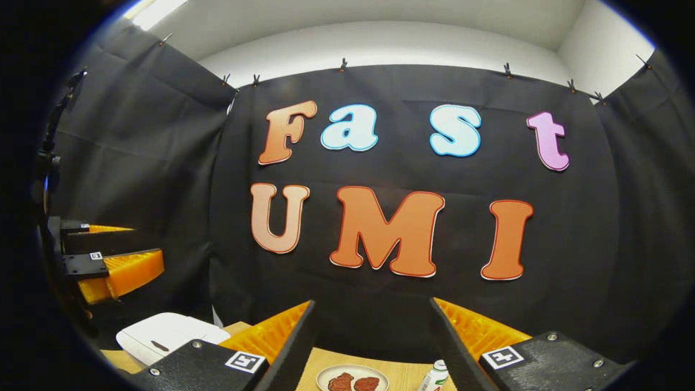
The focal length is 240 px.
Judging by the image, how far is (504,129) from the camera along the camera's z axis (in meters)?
0.651

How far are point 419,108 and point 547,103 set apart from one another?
59.1cm

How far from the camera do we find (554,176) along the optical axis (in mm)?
557

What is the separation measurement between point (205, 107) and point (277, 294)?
110.0 cm

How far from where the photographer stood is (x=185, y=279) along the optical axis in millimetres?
911

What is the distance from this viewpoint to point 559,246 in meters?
0.503

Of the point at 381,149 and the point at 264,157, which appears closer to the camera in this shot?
the point at 381,149

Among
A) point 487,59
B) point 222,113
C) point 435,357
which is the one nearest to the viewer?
point 435,357

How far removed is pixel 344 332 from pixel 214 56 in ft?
7.454

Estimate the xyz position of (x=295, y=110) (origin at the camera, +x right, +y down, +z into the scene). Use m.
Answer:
(-0.233, -0.421, 0.924)

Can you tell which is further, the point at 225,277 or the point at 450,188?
the point at 225,277

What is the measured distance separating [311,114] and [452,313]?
93.5 cm

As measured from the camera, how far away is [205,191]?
991 millimetres

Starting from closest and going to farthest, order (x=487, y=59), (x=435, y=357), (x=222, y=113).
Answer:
(x=435, y=357), (x=487, y=59), (x=222, y=113)

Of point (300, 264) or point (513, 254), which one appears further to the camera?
point (300, 264)

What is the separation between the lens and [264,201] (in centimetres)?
88.2

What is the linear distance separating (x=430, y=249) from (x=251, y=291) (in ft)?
2.513

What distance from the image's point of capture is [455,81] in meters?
0.742

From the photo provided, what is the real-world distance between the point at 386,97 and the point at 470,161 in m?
0.421

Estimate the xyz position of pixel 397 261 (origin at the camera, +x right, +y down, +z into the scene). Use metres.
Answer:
(0.154, 0.235, 0.672)

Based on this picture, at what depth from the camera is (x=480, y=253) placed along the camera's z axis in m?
0.601

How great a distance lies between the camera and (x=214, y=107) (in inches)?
40.31

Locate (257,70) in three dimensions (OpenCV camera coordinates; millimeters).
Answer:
(-583, -885, 1157)
